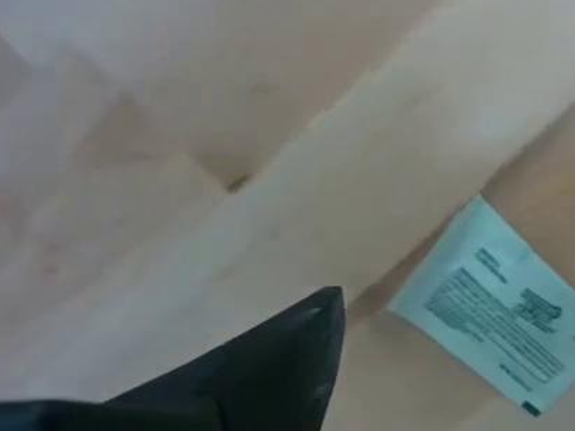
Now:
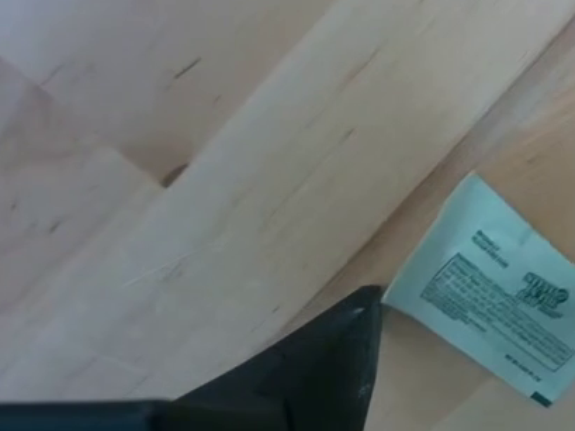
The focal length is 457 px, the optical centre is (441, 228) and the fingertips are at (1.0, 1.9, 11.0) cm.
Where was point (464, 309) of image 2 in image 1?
[463, 320]
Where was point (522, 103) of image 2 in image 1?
[556, 141]
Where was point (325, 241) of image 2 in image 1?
[362, 255]
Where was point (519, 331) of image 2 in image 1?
[514, 343]
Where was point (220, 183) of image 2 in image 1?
[279, 194]
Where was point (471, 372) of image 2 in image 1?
[466, 379]
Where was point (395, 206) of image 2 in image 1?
[427, 228]
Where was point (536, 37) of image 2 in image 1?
out of view
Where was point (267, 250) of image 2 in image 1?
[313, 258]
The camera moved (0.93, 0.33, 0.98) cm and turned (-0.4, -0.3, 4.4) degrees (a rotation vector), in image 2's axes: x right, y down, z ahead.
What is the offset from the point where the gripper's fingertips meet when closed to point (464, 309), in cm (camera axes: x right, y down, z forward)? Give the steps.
Match in image 1: (463, 320)
Lens distortion: small
Corrected for the turn = (463, 320) rotated by (0.4, 0.3, -4.4) degrees = (472, 315)
Parallax in x = 472 - 464 = 8 px, too small to triangulate
Estimated depth ≈ 11.1 cm
Right of the camera = (x - centre x) * depth / focal length = (464 - 441) * 11.1 / 457 = 0.6 cm
Down from the camera = (y - centre y) * depth / focal length = (309 - 228) * 11.1 / 457 = 2.0 cm
From the fingertips = (right, down, depth) - fingertips = (0.6, 2.0, 11.1) - (1.0, 1.9, 11.0) = (-0.4, 0.1, 0.1) cm
If I closed now, would that point be between the fingertips? yes
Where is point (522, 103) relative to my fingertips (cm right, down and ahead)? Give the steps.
Match in image 1: (556, 141)
Lens distortion: small
Corrected for the turn = (556, 141) rotated by (0.4, 0.3, -4.4) degrees = (552, 129)
Parallax in x = 552 - 522 = 30 px
Pixels from centre = 552 - 441 = 111 px
Depth = (focal length * move right - pixels from centre * move ahead) / parallax = (457 * 0.93 - 111 * 0.98) / 30 = (425.01 - 108.78) / 30 = 316.23 / 30 = 10.5 cm
Right of the camera = (x - centre x) * depth / focal length = (522 - 441) * 10.5 / 457 = 1.9 cm
Down from the camera = (y - centre y) * depth / focal length = (103 - 228) * 10.5 / 457 = -2.9 cm
From the fingertips = (right, down, depth) - fingertips = (1.9, -2.9, 10.5) - (1.0, 1.9, 11.0) = (0.9, -4.8, -0.5) cm
If I closed now, would that point be between the fingertips? no
